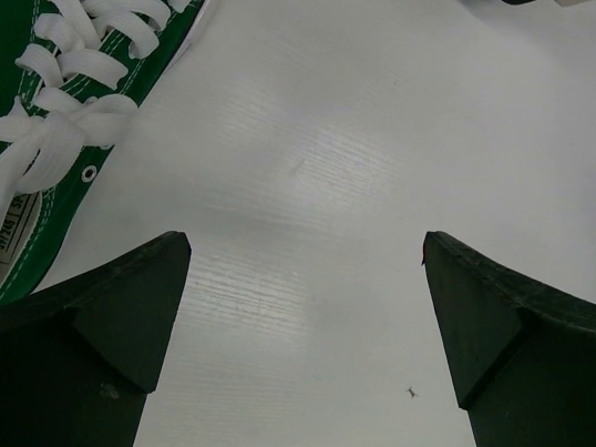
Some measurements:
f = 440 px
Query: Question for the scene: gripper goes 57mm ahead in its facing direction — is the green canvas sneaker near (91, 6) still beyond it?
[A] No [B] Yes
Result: B
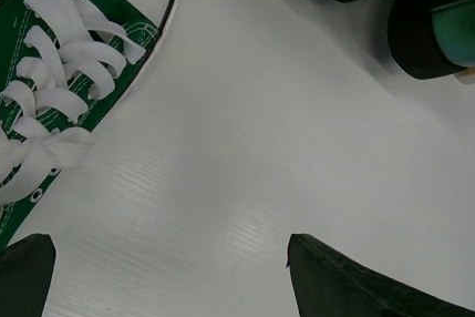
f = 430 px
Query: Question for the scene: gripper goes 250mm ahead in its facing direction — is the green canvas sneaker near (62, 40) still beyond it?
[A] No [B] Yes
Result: A
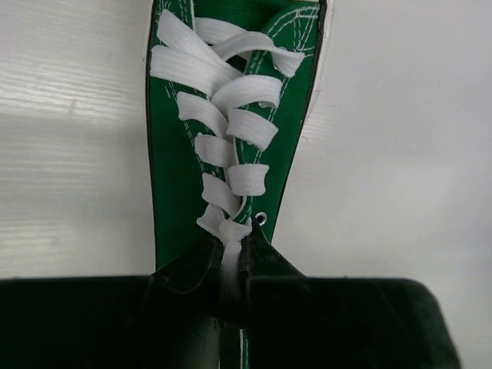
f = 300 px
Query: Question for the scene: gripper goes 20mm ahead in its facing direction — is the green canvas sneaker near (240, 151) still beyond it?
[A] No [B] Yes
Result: A
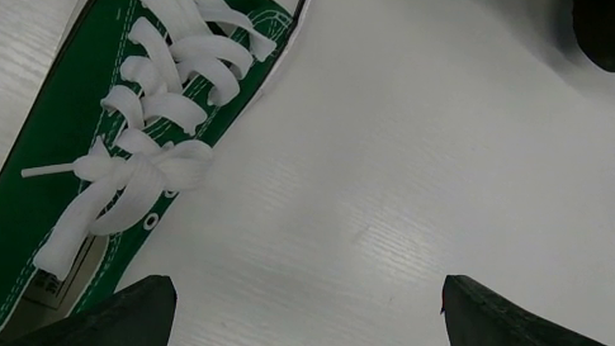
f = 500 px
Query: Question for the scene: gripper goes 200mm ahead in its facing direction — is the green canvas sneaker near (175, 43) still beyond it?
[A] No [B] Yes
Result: A
